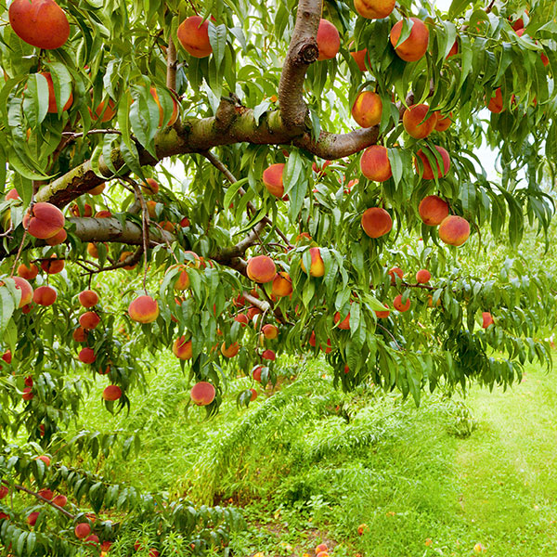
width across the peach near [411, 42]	0.07m
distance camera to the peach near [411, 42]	1.20m
